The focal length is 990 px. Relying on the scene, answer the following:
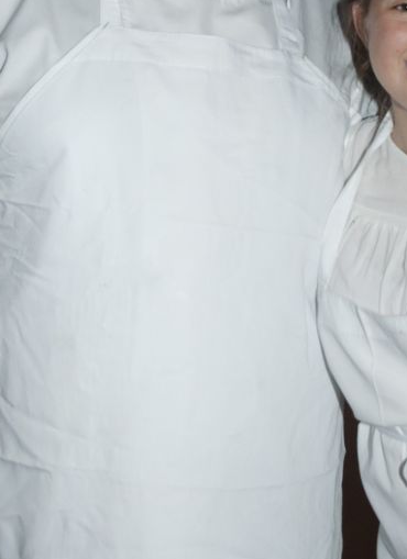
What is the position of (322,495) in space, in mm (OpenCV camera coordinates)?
(163, 295, 1345)

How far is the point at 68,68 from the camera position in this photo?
123 cm

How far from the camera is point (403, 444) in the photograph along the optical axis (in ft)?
3.96

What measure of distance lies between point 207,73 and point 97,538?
59 centimetres

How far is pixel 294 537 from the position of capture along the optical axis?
130cm

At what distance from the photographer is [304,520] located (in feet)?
4.31

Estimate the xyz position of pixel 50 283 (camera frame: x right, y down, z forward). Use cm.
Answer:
(-19, 1, 122)

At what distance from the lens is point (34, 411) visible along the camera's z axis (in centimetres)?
122

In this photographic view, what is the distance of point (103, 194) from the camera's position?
122 cm

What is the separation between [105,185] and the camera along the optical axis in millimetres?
1218

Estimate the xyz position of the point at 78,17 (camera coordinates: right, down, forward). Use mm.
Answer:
(-157, -331, 1251)

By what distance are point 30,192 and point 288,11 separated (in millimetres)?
448

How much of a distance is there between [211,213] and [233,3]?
30 centimetres

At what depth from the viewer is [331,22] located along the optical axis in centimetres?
145

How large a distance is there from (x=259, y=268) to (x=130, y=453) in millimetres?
278

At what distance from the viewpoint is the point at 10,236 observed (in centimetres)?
125

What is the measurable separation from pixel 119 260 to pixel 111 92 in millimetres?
209

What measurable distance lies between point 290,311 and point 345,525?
1.25 meters
